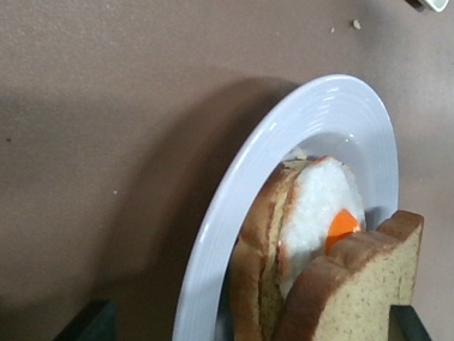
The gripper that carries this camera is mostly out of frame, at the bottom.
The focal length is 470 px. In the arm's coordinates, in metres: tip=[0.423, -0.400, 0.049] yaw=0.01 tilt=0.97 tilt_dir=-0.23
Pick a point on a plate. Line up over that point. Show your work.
Plate: pixel (334, 115)
Where the gripper would land: (194, 303)
Gap right in the image ≈ 0.109 m
Gap up in the image ≈ 0.055 m
Image right, in the arm's axes = (cos(yaw), sin(yaw)) = (cos(0.01), sin(0.01)) = (1.000, 0.010)
Image up, in the arm's axes = (-sin(yaw), cos(yaw)) = (-0.010, 1.000)
Move = gap right · image right + gap up · image up = 0.109 · (1.000, 0.010) + 0.055 · (-0.010, 1.000) = (0.108, 0.056) m
Goal = tip + move = (0.423, -0.400) + (0.108, 0.056) = (0.531, -0.344) m
Distance to move = √(0.108² + 0.056²) = 0.122 m
Lined up already (within 0.02 m)? 0.122 ≥ 0.02, so no
